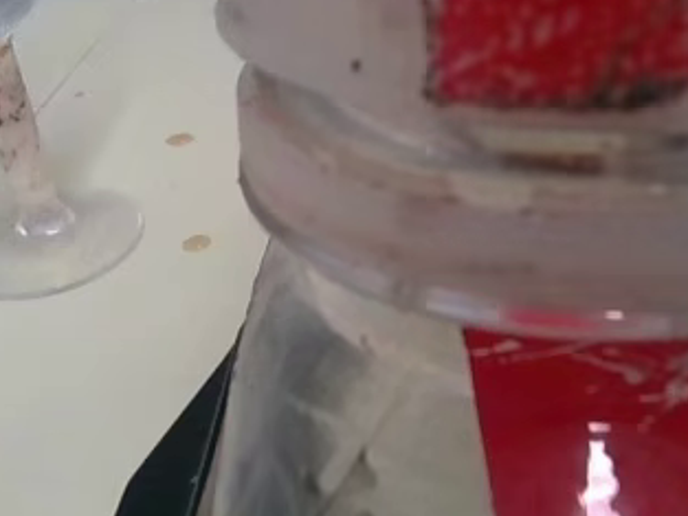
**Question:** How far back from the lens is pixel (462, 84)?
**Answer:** Approximately 6.3 centimetres.

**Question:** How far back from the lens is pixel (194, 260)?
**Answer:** Approximately 33.8 centimetres.

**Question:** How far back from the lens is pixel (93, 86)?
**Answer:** Approximately 48.5 centimetres.

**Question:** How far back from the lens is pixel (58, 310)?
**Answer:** Approximately 32.4 centimetres.

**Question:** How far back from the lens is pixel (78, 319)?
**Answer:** Approximately 31.8 centimetres.

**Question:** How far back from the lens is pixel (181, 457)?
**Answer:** Approximately 7.2 centimetres.

